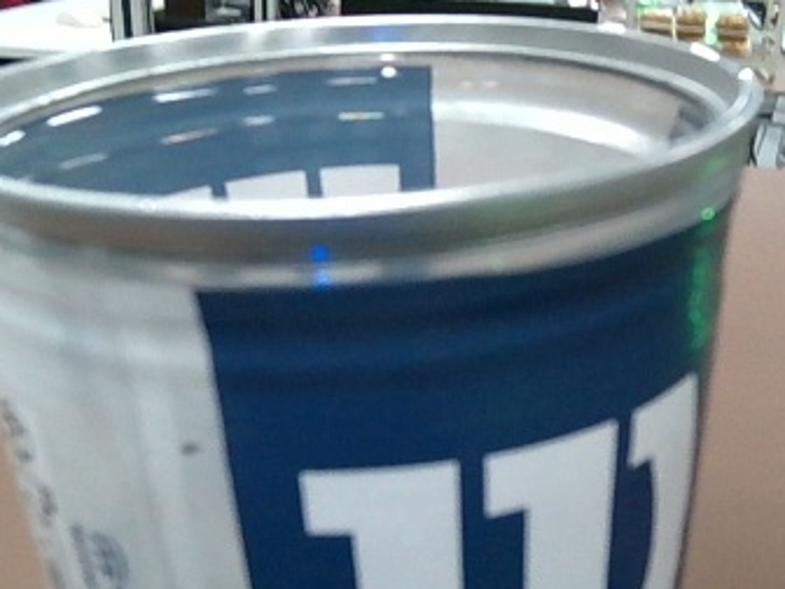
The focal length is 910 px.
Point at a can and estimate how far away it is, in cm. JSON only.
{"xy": [342, 302], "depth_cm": 5.8}
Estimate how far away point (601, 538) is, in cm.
7.4
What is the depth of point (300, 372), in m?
0.060
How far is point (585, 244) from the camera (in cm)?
6.3
